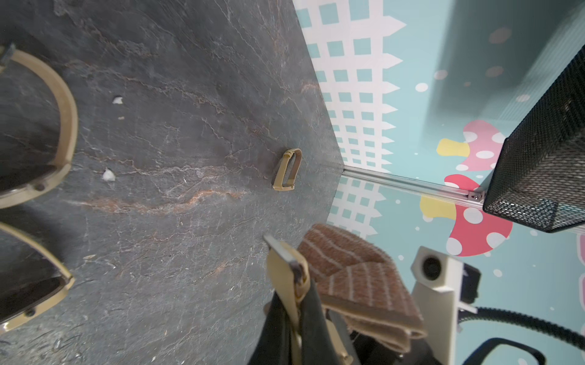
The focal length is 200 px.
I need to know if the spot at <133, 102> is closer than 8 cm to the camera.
nope

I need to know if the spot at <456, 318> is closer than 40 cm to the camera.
yep

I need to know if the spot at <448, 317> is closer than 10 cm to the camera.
nope

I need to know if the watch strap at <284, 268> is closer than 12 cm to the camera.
yep

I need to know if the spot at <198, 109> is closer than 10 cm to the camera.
nope

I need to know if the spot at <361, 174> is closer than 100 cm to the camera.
yep

